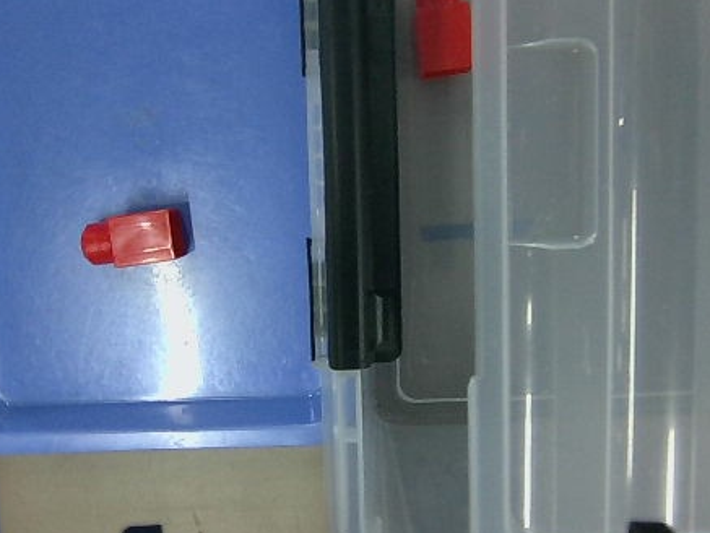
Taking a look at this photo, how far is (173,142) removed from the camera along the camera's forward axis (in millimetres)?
470

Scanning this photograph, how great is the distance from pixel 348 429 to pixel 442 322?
179 mm

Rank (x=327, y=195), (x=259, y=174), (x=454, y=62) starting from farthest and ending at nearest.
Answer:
(x=259, y=174) → (x=454, y=62) → (x=327, y=195)

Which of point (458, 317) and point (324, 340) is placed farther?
point (458, 317)

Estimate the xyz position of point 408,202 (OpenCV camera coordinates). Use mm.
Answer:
(34, -41, 477)

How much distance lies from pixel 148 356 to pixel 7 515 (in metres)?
0.143

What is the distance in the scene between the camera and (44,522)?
0.495 m

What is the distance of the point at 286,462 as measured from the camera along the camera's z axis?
0.496 meters

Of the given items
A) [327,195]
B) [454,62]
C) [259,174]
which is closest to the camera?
[327,195]

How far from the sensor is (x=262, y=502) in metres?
0.499

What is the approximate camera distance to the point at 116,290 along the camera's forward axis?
48.0 cm

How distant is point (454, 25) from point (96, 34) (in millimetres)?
219

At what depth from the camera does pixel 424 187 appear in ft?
1.564

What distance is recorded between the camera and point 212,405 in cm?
48.8

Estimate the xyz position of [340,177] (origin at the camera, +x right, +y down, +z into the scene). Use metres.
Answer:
(-0.006, -0.036, 0.306)

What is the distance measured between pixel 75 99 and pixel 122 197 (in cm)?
6.7

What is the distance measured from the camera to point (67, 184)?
18.53 inches

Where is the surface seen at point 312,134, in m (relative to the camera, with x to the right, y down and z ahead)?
(-0.018, -0.056, 0.317)

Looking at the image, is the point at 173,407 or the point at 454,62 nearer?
the point at 454,62

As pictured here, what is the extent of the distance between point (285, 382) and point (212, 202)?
0.414 feet

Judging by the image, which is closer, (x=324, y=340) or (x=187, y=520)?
(x=324, y=340)

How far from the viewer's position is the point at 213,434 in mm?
470

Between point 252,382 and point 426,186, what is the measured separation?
0.558 ft
